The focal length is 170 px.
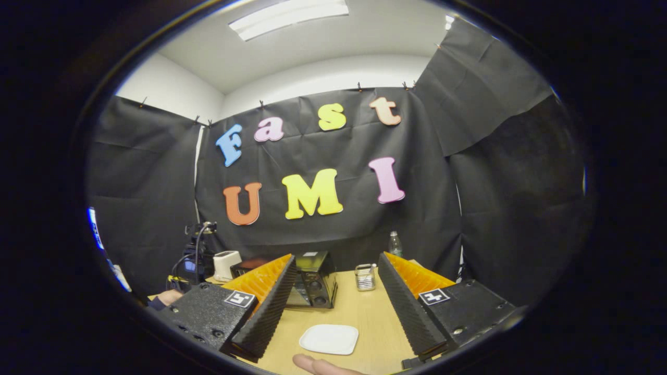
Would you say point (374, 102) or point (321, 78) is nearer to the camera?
point (374, 102)

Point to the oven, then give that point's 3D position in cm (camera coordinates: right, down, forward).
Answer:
(314, 284), at (-5.5, 29.1, 39.5)

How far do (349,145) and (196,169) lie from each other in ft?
4.167

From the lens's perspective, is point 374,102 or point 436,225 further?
point 374,102

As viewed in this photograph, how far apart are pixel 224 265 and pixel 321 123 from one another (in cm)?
118.0

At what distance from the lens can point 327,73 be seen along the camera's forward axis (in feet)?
4.915

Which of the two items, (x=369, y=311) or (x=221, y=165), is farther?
(x=221, y=165)

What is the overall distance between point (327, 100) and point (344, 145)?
49.7 cm

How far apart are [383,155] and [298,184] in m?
0.559

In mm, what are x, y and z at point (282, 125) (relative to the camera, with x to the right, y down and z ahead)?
(-380, -545, 1106)

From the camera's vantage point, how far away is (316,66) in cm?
159.1

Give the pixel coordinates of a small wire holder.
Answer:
(366, 276)

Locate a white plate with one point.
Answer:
(329, 338)

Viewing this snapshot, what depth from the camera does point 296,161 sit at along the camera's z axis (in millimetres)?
1035

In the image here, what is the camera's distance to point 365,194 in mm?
947

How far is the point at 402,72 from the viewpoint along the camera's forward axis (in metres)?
1.344

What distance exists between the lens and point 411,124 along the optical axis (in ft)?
3.290

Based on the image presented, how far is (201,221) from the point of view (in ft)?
3.116

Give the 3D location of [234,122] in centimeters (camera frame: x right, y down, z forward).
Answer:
(-86.3, -67.3, 115.0)

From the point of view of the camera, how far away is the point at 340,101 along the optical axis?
3.720 ft
